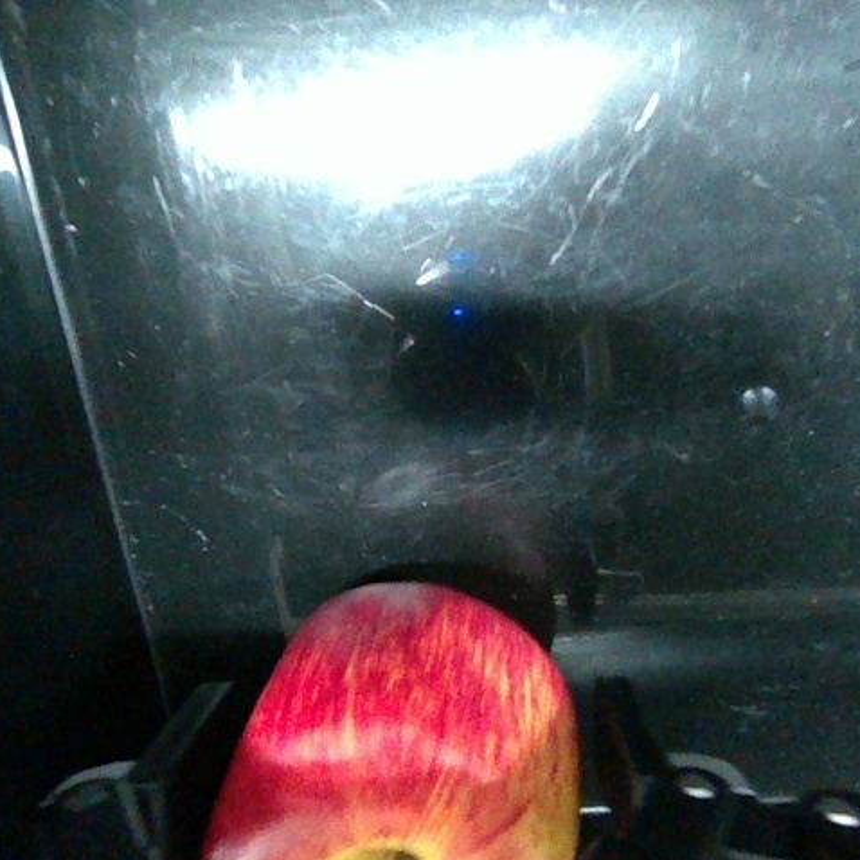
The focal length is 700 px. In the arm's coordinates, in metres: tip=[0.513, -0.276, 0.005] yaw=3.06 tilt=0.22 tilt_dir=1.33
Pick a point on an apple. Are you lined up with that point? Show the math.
Apple: at (411, 733)
Going straight down, the gripper lands at: (422, 678)
Error right in the image ≈ 0.003 m
Error up in the image ≈ 0.024 m (as if seen from straight overhead; perspective puts the point's pixel below the landing spot)
Image right, in the arm's axes = (cos(yaw), sin(yaw)) = (cos(3.06), sin(3.06)) = (-0.997, 0.082)
Image up, in the arm's axes = (-sin(yaw), cos(yaw)) = (-0.082, -0.997)
Move = error right × image right + error up × image up = 0.003 × (-0.997, 0.082) + 0.024 × (-0.082, -0.997) = (-0.005, -0.024) m
Goal = tip + move = (0.513, -0.276) + (-0.005, -0.024) = (0.508, -0.300) m
Length of the move = √((-0.005)² + (-0.024)²) = 0.025 m
Lined up (within 0.02 m)? 0.025 ≥ 0.02, so no
